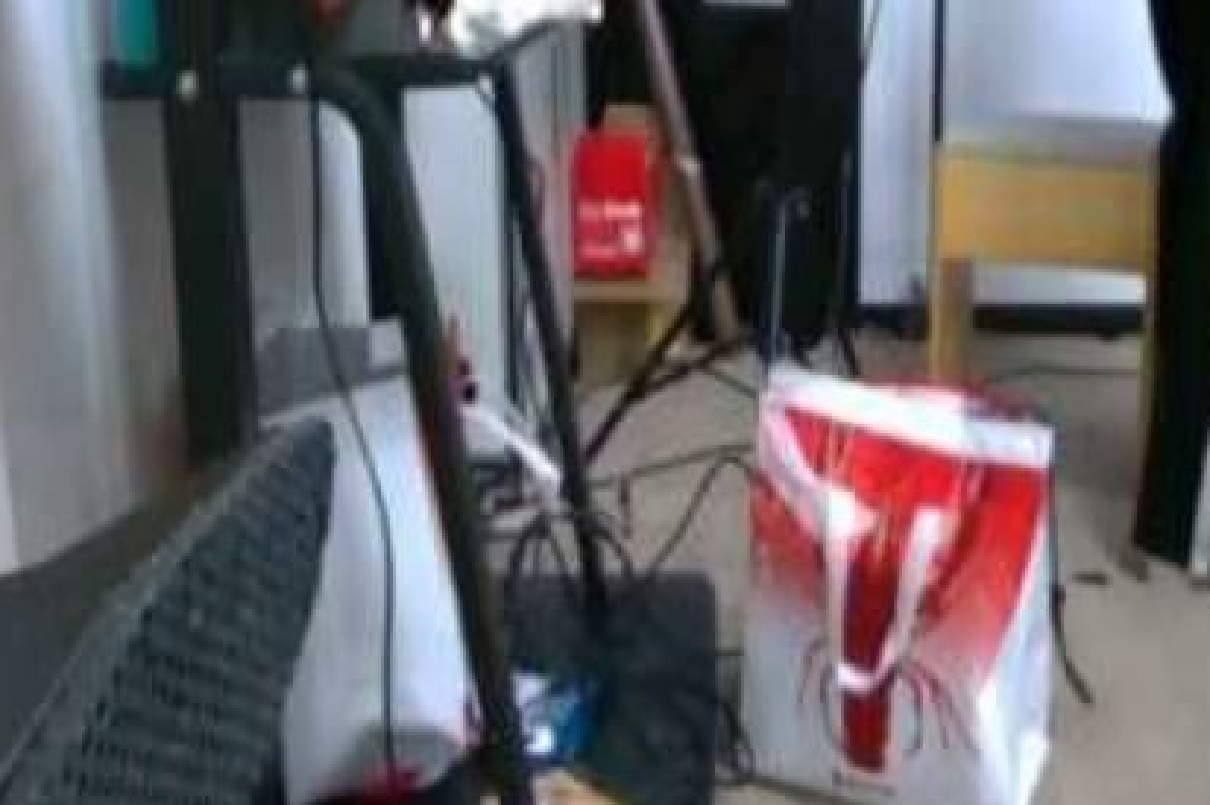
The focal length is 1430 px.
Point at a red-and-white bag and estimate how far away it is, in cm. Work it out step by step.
Pixel: (897, 583)
Opposite edges: (747, 597), (1048, 611)
Size in pixels = √((1048 - 747)² + (611 - 597)²) = 301 px
Physical size ≈ 29.2 cm
Distance from the camera = focal length · physical size / size in pixels = 1430 · 29.2 / 301 = 138.7 cm
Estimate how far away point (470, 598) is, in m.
1.031
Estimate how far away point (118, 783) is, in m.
0.082
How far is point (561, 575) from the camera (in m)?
1.624
